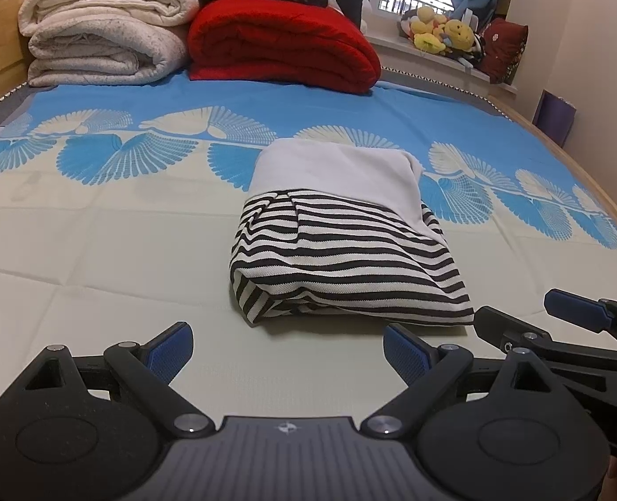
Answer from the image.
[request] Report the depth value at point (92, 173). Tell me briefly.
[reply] 43.0cm or so.
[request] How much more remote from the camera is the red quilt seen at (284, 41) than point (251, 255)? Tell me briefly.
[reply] by 47.5cm
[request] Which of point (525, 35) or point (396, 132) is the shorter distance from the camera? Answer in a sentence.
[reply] Point (396, 132) is closer to the camera.
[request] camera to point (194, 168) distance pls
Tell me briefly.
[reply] Maybe 48.3cm.
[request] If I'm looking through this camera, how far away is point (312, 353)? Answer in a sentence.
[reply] Point (312, 353) sits about 30.0cm away.
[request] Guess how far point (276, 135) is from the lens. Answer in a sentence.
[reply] It's 61.2cm away.
